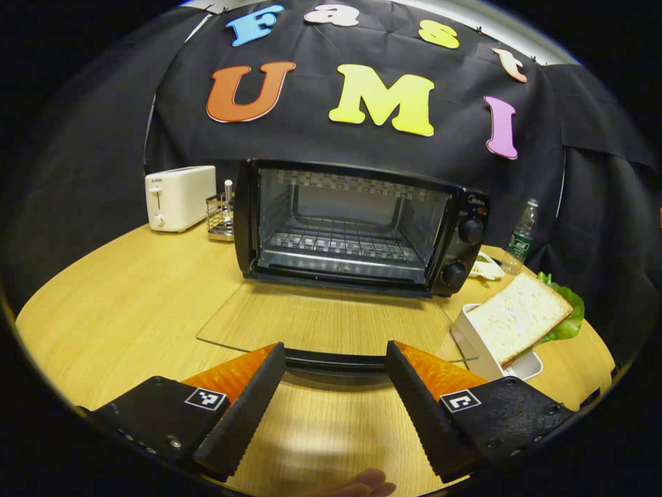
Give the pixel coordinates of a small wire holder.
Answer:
(221, 214)

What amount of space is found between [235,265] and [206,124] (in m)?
0.59

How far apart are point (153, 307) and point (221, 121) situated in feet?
2.13

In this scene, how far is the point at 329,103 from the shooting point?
536mm

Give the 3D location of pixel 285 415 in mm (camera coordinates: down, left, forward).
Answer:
(150, 38, 129)

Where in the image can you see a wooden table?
[124,310]

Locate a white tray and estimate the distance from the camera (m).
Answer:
[484,355], 0.161 m

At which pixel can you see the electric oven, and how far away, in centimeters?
[361, 229], 46.0 centimeters

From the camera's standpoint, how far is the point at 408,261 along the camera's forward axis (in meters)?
0.33

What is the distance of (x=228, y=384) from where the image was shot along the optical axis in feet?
0.27

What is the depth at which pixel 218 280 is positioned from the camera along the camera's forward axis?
0.977 ft

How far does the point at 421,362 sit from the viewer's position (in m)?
0.10

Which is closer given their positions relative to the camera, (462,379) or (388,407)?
(462,379)

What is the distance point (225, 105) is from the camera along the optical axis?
529 millimetres

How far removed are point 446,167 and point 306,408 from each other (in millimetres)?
720

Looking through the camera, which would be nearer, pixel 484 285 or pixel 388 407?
pixel 388 407

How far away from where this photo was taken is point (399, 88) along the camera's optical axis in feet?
1.67

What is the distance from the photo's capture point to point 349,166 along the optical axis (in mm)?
235

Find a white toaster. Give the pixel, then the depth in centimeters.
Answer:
(179, 197), 39.5 centimeters

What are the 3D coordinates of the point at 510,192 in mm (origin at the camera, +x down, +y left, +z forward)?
(-230, -630, 585)

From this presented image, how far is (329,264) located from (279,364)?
0.20 meters

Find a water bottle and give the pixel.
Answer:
[520,236]

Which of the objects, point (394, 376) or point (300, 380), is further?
point (300, 380)
